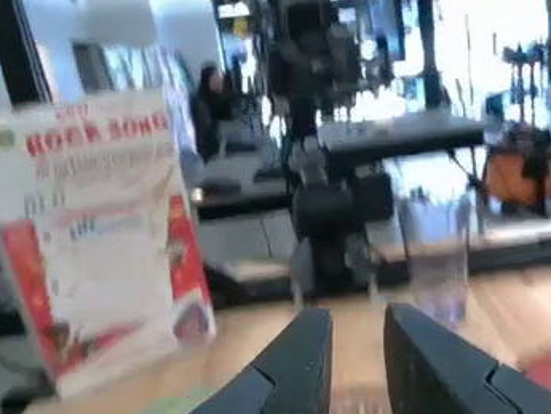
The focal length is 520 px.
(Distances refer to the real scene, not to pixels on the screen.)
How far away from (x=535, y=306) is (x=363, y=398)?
10.66 inches

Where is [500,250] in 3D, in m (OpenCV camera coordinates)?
(0.344, 0.066, 0.767)

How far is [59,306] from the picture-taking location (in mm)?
559

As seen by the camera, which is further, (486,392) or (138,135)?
(138,135)

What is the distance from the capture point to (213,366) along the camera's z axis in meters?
0.602

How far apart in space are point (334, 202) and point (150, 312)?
0.270 meters

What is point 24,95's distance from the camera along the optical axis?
25.74 inches

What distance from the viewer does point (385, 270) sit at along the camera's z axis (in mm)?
756

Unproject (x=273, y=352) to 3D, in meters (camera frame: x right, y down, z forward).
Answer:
(0.000, 0.023, 0.080)

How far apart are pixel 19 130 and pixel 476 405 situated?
1.757 feet

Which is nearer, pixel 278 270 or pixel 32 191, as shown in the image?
pixel 32 191

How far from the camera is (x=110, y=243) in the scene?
0.576 meters

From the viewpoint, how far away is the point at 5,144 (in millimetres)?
511

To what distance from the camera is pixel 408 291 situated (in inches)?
27.85

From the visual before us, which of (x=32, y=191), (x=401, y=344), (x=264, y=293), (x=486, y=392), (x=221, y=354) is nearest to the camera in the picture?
(x=486, y=392)

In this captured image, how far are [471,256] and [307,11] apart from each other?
0.424m

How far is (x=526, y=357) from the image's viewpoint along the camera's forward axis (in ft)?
1.680

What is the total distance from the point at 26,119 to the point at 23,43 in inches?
7.07

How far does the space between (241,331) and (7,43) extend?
0.451 meters

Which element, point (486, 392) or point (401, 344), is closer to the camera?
point (486, 392)

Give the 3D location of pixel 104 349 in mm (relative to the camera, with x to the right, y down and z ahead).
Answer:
(-190, 160, 591)

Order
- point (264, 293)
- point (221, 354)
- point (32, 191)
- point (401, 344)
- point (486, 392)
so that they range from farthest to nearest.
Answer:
point (264, 293) → point (221, 354) → point (32, 191) → point (401, 344) → point (486, 392)

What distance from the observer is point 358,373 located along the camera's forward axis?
53.7 centimetres
